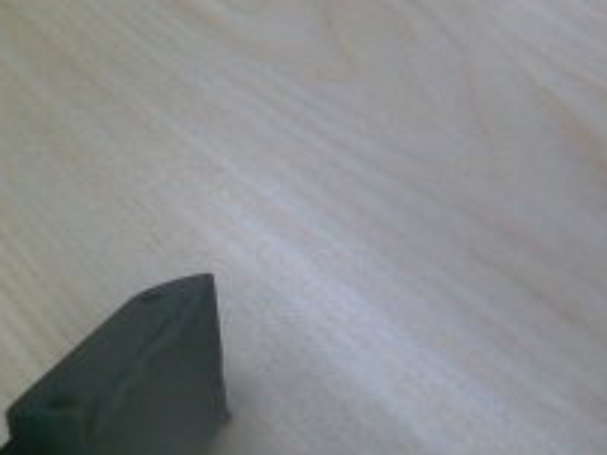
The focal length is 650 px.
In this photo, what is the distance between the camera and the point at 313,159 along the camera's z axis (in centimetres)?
13.0

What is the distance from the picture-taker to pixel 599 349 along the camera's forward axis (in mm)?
100

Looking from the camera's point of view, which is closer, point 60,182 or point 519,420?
point 519,420

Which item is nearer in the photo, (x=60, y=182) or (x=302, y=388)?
(x=302, y=388)

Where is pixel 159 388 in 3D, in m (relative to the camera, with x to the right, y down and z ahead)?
(-0.016, 0.018, 0.074)

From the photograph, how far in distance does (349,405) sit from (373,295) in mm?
20

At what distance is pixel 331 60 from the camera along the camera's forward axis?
0.474 ft

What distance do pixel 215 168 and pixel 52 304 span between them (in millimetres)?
38

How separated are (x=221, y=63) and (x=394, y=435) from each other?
3.53 inches

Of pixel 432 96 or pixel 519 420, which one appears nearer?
pixel 519 420

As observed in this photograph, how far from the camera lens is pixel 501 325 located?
10.5 cm

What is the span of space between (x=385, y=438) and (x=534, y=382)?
26 mm

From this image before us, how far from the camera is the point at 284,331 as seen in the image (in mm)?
111

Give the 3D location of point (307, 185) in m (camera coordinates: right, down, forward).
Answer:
(0.001, -0.008, 0.127)

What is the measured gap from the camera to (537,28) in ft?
0.465

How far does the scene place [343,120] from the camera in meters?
0.134

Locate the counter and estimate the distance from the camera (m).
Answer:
[525,99], 0.131 m

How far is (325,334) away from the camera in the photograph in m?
0.109
